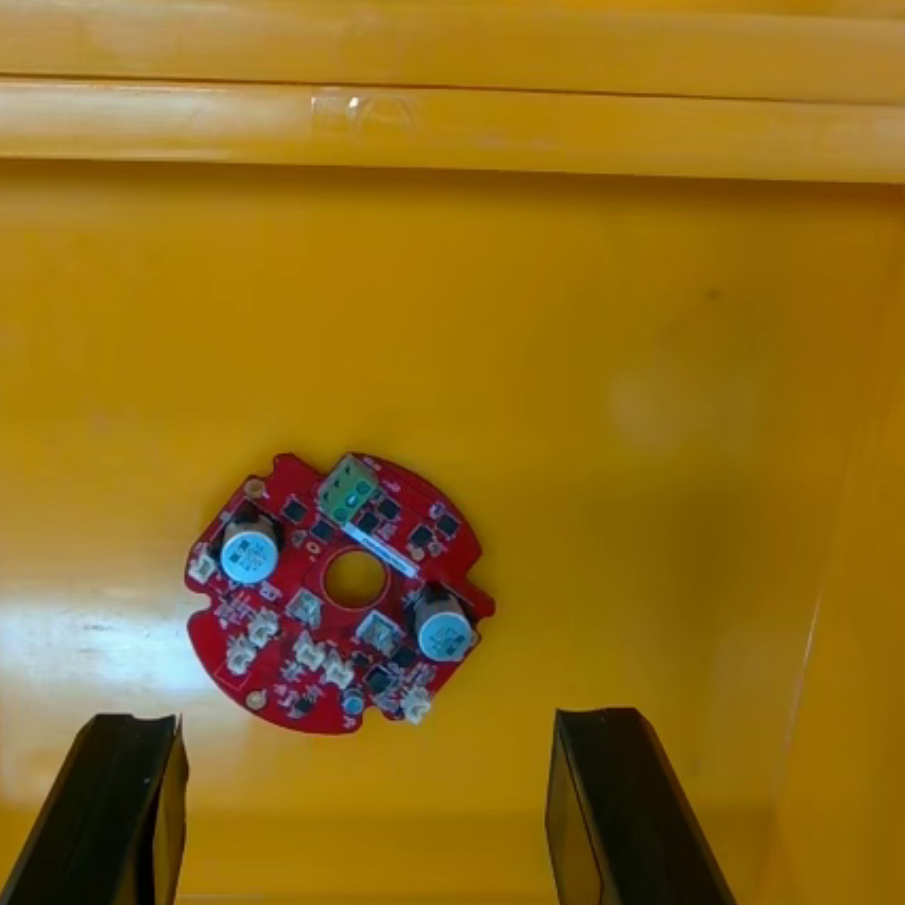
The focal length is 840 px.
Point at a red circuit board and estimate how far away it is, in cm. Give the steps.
Pixel: (416, 535)
Edges: (222, 506), (446, 681)
Size in the image = sqrt((446 - 222)**2 + (681 - 506)**2) = 284 px
Physical size ~ 9.0 cm
Distance from the camera = focal length * physical size / size in the image = 840 * 9.0 / 284 = 26.6 cm
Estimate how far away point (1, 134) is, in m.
0.16
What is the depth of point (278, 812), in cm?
29.0
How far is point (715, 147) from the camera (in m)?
0.16
